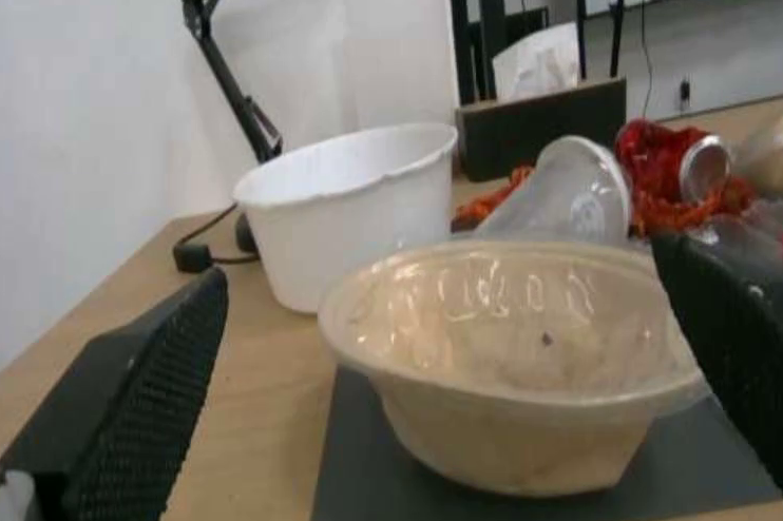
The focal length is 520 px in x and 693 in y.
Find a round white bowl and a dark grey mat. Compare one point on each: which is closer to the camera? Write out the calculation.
Round white bowl: at (350, 205), depth ~ 41.8 cm
Dark grey mat: at (363, 513), depth ~ 26.3 cm
Depths: 26.3 < 41.8
Closer: dark grey mat
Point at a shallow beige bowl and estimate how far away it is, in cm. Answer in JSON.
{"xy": [509, 363], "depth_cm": 30.9}
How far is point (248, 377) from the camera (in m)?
0.398
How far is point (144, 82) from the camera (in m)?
0.804
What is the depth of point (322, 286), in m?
0.446
